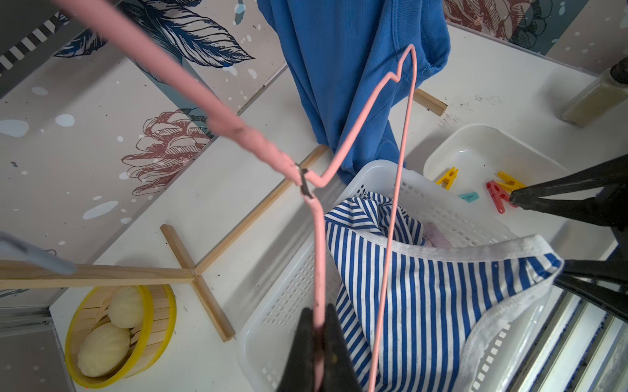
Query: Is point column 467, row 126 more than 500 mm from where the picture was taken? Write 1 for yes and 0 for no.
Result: 0
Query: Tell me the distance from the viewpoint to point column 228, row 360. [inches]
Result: Its depth is about 15.2 in.
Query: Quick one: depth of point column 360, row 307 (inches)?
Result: About 10.3 in from the camera.
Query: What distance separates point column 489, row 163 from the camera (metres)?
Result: Looks like 0.412 m.
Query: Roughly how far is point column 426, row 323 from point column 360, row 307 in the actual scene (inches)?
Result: Roughly 2.8 in.
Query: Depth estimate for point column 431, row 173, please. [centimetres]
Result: Approximately 41.4 cm.
